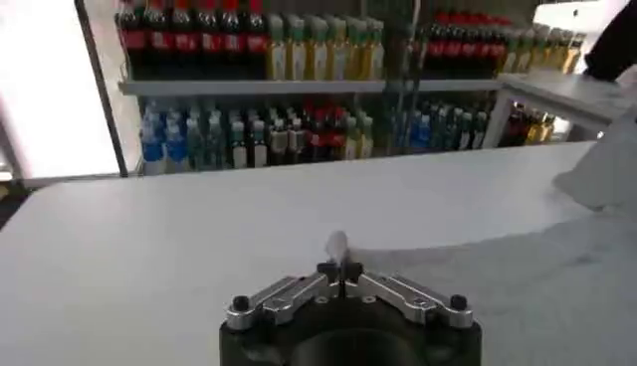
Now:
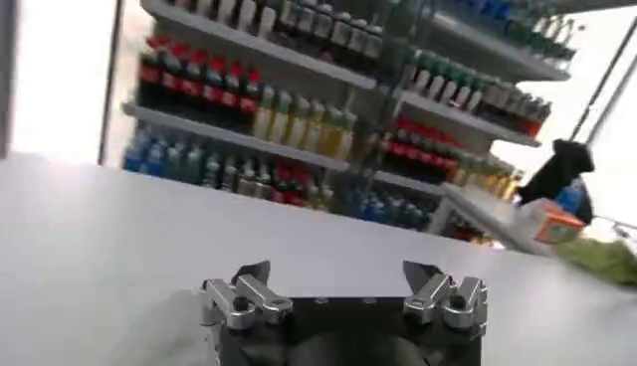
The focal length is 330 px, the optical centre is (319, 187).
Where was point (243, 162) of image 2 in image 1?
[268, 112]
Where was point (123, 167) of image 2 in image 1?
[144, 156]
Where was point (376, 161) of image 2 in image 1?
[417, 70]
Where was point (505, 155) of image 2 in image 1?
[553, 21]
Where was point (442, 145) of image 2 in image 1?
[485, 29]
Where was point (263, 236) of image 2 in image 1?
[382, 214]
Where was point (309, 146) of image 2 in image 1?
[336, 74]
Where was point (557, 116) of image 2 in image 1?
out of view
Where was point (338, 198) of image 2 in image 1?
[380, 123]
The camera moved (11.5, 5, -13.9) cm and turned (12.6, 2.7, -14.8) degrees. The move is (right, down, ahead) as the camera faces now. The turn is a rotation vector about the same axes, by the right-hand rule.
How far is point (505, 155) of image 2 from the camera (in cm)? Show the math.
Match in image 1: (553, 21)
Lens distortion: small
Without the rotation = (553, 21) rotated by (-12.6, -2.7, 14.8) degrees = (540, 163)
Shift in x = 540 − 505 = 35 px
Pixels from centre = 540 − 319 = 221 px
Depth = (focal length × move right − pixels from centre × move ahead) / shift = (330 × 11.5 − 221 × (-13.9)) / 35 = (3795 − (-3071.9)) / 35 = 6866.9 / 35 = 196.2 cm
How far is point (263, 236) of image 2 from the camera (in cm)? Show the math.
Match in image 1: (382, 214)
Lens distortion: small
Without the rotation = (382, 214) rotated by (-12.6, -2.7, 14.8) degrees = (350, 303)
Shift in x = 350 − 263 = 87 px
Pixels from centre = 350 − 319 = 31 px
Depth = (focal length × move right − pixels from centre × move ahead) / shift = (330 × 11.5 − 31 × (-13.9)) / 87 = (3795 − (-430.9)) / 87 = 4225.9 / 87 = 48.6 cm
